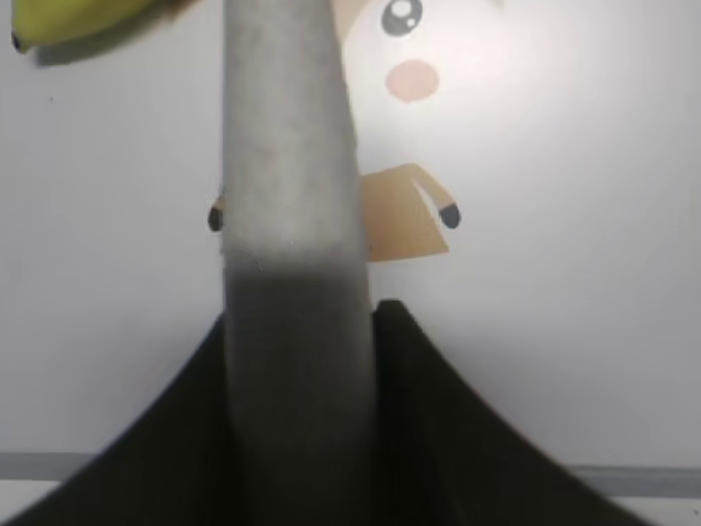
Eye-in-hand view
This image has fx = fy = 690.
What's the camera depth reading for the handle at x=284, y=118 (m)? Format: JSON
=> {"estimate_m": 0.085}
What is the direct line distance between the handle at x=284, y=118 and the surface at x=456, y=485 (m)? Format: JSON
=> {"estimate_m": 0.046}
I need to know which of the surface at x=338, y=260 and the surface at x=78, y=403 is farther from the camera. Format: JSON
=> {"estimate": "surface at x=78, y=403"}
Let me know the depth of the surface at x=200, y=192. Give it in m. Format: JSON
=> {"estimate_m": 0.190}
